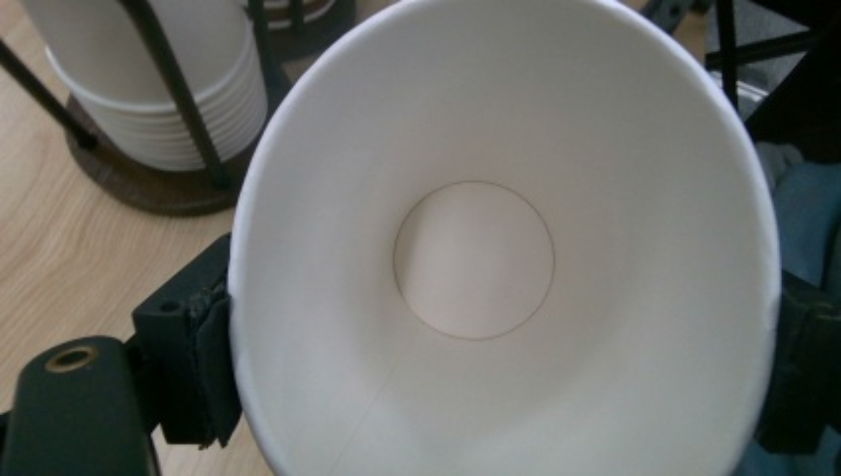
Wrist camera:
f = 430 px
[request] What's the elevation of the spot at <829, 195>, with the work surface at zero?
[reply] Its height is 1.1 in.
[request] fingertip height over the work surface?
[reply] I'd estimate 4.0 in.
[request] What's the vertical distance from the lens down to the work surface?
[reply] It's 8.0 in up.
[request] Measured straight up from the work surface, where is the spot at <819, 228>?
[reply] Its height is 1.3 in.
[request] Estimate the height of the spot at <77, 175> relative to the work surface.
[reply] It's 0.0 in up.
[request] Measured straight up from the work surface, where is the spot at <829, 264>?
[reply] Its height is 1.5 in.
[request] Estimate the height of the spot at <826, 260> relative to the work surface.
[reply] Its height is 1.4 in.
